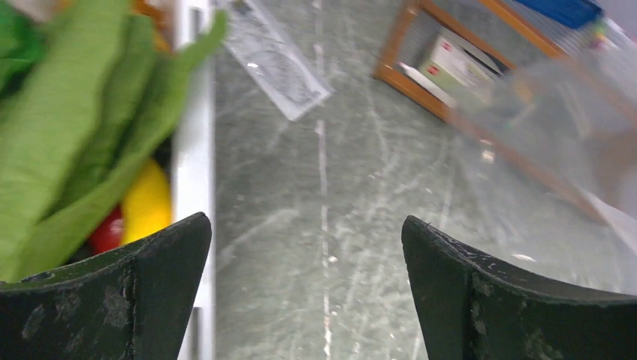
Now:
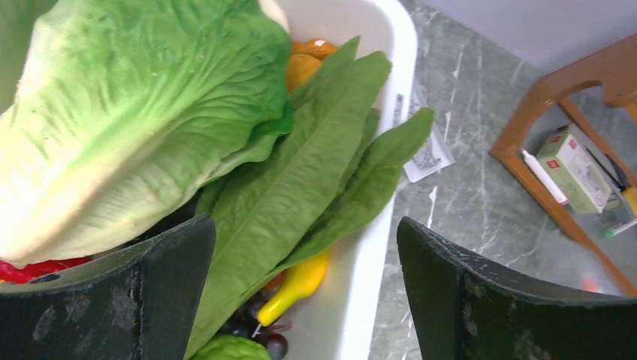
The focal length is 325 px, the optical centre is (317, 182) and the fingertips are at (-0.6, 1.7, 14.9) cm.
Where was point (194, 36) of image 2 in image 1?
out of view
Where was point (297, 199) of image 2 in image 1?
[53, 130]
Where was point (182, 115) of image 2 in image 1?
out of view
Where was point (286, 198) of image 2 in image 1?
[38, 132]
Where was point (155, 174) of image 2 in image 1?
out of view
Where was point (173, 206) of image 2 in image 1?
out of view
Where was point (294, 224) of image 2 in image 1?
[55, 158]
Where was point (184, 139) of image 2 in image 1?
out of view
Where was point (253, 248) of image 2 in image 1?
[11, 197]
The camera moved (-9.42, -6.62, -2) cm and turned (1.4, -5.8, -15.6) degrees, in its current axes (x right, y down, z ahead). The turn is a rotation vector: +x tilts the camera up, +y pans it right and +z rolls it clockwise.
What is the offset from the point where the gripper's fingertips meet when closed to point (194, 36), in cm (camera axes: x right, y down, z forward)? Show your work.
Same point in image 1: out of view, so can't triangulate
Depth by eye ≈ 15.6 cm
Right of the camera = (x - centre x) * depth / focal length = (194 - 317) * 15.6 / 325 = -5.9 cm
Down from the camera = (y - centre y) * depth / focal length = (36 - 182) * 15.6 / 325 = -7.0 cm
From the fingertips = (right, down, depth) - fingertips = (-5.9, -7.0, 15.6) - (-0.6, 1.7, 14.9) = (-5.3, -8.7, 0.7) cm
If I closed now, would that point be between the fingertips? no
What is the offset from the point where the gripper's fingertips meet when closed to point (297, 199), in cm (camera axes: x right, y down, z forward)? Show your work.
Same point in image 1: (53, 130)
Lens distortion: small
Corrected for the turn = (53, 130) rotated by (-1.4, 5.8, 15.6) degrees = (125, 82)
Parallax in x = 125 - 297 = -172 px
Pixels from centre = 125 - 317 = -192 px
Depth = (focal length * move right - pixels from centre * move ahead) / parallax = (325 * (-9.42) - (-192) * (-2)) / (-172) = (-3061.5 - 384) / (-172) = -3445.5 / (-172) = 20.0 cm
Right of the camera = (x - centre x) * depth / focal length = (297 - 317) * 20.0 / 325 = -1.2 cm
Down from the camera = (y - centre y) * depth / focal length = (199 - 182) * 20.0 / 325 = 1.0 cm
From the fingertips = (right, down, depth) - fingertips = (-1.2, 1.0, 20.0) - (-0.6, 1.7, 14.9) = (-0.6, -0.7, 5.1) cm
If I closed now, would that point be between the fingertips? no
